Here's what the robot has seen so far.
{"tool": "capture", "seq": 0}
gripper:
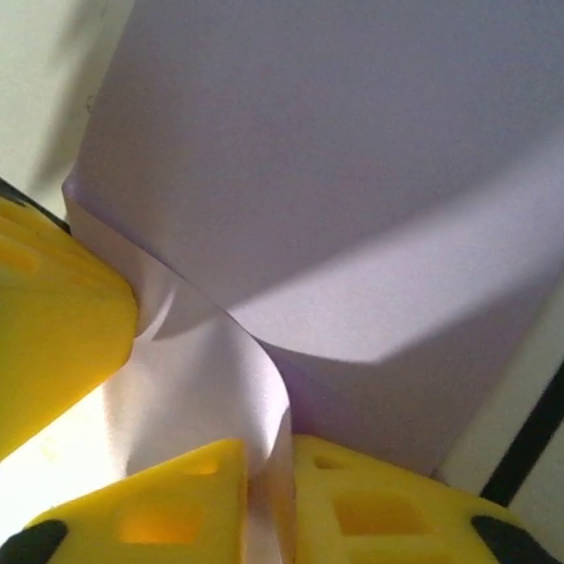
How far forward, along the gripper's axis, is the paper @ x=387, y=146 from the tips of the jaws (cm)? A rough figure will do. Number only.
2
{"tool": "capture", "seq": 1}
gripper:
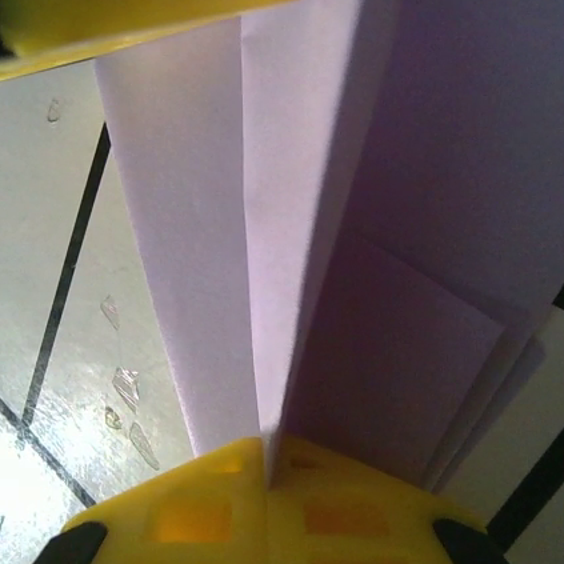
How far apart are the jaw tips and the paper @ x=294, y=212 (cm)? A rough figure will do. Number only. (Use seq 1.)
4
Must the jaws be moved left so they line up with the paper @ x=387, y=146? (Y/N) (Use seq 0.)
N
